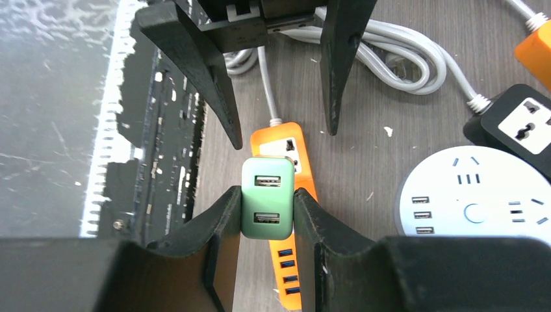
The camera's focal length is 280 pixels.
> Does the green USB plug measure wider than 5 cm?
No
> Is the orange power strip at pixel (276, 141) at a larger or smaller distance from the camera than the green USB plug? Say farther or closer.
farther
